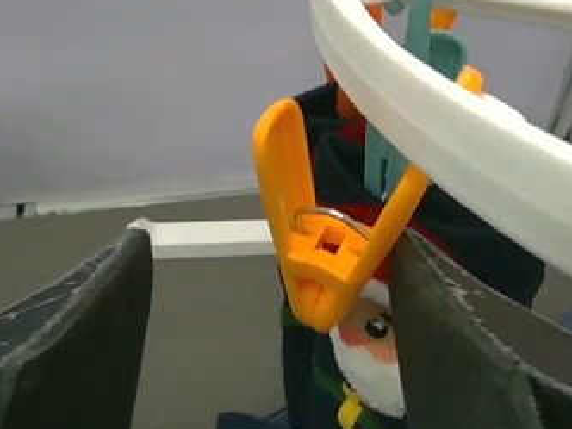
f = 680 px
Operator: Please say if the orange clip at (328, 254) is on the left or right of the tool.
Robot: right
